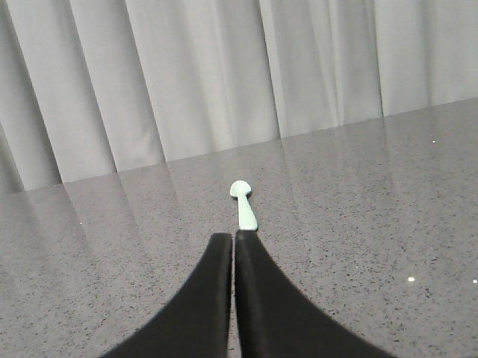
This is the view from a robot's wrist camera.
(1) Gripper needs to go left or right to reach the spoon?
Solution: right
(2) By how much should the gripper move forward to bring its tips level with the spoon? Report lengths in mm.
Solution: 405
